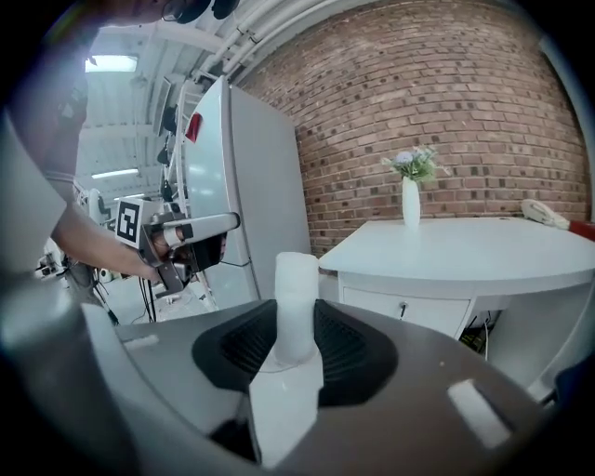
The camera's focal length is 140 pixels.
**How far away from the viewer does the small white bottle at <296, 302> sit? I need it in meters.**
about 0.105 m

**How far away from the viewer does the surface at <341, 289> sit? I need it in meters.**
about 0.358 m

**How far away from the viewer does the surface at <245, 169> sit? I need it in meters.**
about 0.532 m

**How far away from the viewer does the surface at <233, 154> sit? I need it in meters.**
about 0.479 m

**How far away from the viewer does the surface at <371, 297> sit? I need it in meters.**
about 0.308 m

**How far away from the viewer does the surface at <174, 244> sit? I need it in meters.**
about 0.155 m

